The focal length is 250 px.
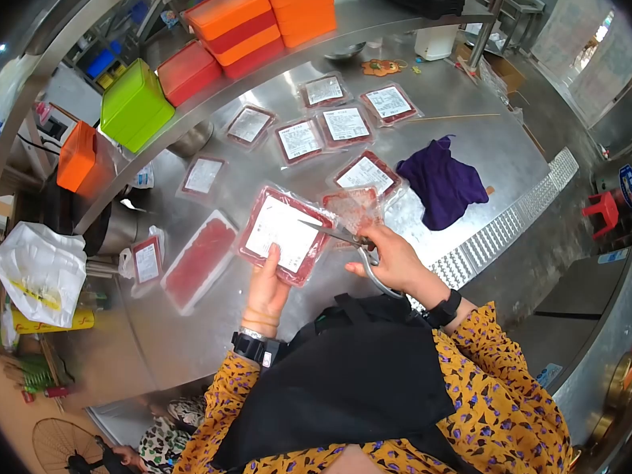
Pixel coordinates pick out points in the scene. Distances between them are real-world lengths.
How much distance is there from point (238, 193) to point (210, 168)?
0.137 meters

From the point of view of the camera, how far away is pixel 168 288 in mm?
594

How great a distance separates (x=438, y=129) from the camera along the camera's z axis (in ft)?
1.947

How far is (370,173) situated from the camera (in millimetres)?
580

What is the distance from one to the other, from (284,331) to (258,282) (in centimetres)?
22.0

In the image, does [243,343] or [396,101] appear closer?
[243,343]

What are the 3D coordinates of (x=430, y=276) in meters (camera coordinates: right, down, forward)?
(0.179, 0.062, 0.351)

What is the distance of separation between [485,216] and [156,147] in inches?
30.79

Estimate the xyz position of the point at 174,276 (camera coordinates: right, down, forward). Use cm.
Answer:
(-39.8, 10.9, 59.9)

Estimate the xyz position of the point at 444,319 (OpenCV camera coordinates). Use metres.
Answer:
(0.201, 0.129, 0.330)

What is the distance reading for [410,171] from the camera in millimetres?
567

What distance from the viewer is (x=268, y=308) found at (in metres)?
0.396

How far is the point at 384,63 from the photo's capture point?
660mm

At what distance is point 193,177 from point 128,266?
1.236ft

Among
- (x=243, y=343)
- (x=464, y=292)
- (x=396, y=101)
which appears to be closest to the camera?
(x=243, y=343)

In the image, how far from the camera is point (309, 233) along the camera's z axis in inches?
15.77

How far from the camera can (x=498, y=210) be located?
53.6cm

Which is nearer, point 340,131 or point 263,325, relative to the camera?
point 263,325

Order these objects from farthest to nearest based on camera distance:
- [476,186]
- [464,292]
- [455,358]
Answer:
[464,292]
[476,186]
[455,358]

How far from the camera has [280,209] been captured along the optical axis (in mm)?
394

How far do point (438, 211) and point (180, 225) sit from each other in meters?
0.709

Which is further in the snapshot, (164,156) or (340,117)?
(164,156)

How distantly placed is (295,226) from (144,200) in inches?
25.51
